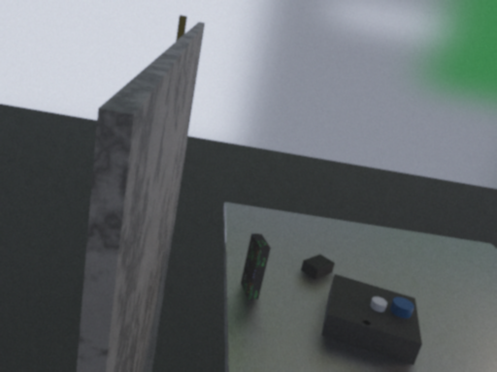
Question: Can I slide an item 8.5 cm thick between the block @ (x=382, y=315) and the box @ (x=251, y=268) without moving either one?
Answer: Yes.

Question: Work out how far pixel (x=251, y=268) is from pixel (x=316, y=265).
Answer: 24.6 cm.

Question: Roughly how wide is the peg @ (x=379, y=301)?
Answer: 3.5 cm.

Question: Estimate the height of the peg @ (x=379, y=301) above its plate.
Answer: 1.8 cm.

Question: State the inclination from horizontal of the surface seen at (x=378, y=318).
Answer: 0°.

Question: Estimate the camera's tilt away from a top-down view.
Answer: 70°.

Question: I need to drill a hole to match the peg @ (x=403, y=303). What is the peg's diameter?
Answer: 4.9 cm.

